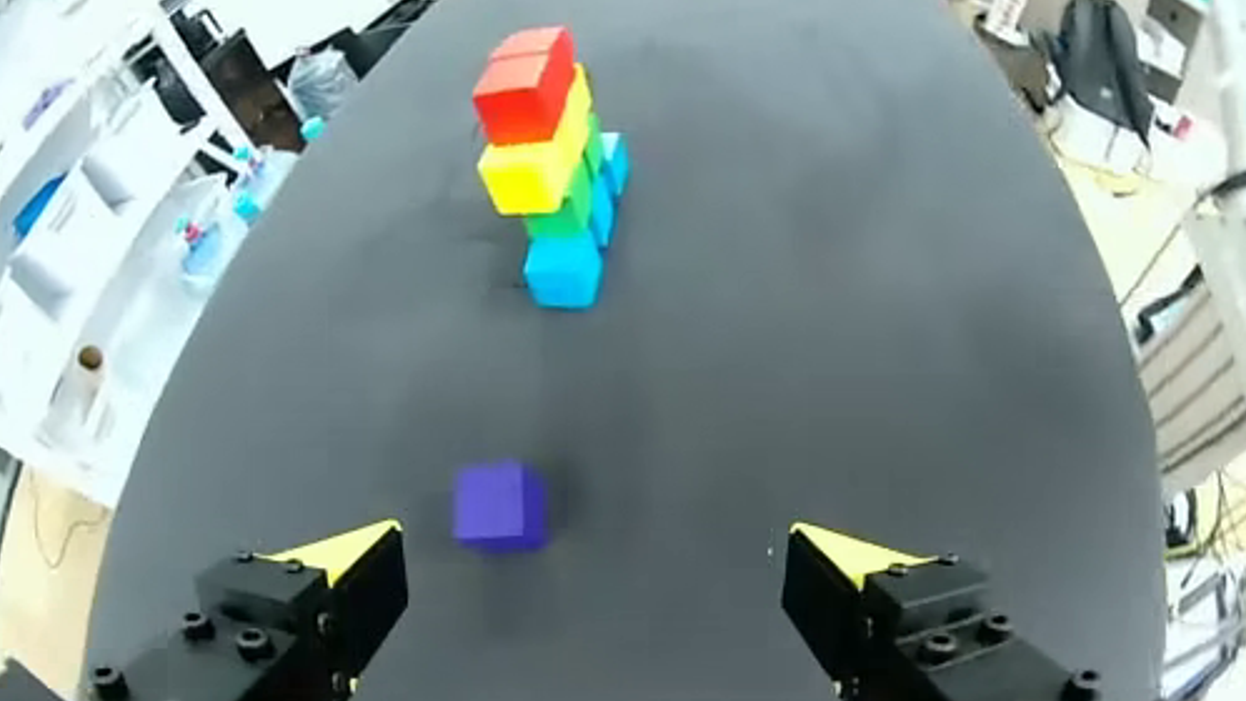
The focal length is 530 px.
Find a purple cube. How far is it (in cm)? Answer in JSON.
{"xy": [499, 504], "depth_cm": 20.0}
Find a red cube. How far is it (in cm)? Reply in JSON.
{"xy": [521, 91], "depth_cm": 20.0}
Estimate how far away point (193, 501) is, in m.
0.265
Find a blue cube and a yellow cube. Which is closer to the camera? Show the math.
Blue cube: pixel (564, 264), depth ≈ 26.0 cm
Yellow cube: pixel (526, 179), depth ≈ 22.2 cm
Depths: 22.2 < 26.0
Closer to the camera: yellow cube
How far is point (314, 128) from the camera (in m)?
1.109
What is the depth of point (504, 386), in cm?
26.4
